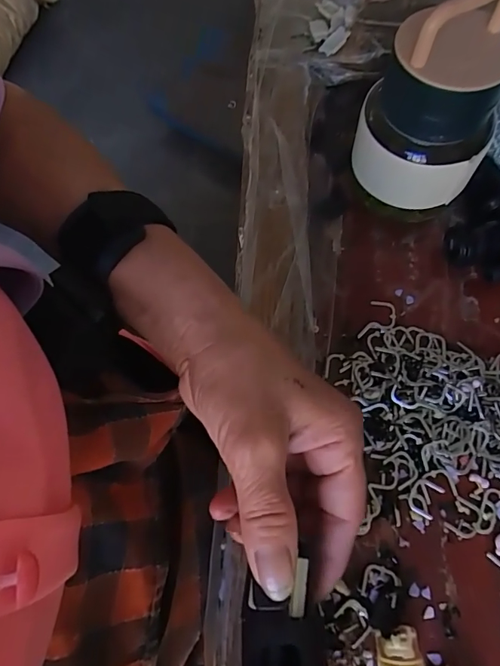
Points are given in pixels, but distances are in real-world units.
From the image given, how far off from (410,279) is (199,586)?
0.257 meters

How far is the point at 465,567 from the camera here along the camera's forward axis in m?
0.245

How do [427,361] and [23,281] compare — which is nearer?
[23,281]

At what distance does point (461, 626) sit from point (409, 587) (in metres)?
0.030

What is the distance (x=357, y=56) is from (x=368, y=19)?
0.032 m

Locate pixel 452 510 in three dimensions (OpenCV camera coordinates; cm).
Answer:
(11.6, 10.1, 25.3)

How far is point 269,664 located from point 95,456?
123 mm

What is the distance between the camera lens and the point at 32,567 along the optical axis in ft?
0.419

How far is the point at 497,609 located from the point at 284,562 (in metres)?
0.162

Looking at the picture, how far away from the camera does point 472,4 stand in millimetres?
186

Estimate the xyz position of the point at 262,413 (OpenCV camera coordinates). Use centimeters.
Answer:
(0.5, 2.9, 16.1)

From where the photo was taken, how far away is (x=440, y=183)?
0.248 meters

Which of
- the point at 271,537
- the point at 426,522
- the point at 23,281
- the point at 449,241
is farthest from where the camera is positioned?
the point at 449,241

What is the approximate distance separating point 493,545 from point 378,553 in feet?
0.208

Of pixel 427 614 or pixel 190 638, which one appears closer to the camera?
pixel 427 614

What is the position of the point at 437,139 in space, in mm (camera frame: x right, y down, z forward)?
(101, -104, 225)

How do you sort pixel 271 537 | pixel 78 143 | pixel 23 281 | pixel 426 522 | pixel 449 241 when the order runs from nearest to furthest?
1. pixel 271 537
2. pixel 23 281
3. pixel 78 143
4. pixel 426 522
5. pixel 449 241

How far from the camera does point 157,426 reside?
0.868ft

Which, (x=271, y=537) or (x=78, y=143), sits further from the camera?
(x=78, y=143)

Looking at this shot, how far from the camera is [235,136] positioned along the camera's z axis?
1.182 meters

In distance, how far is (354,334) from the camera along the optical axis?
0.280m

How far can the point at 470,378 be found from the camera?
25.9cm

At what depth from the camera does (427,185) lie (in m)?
0.249
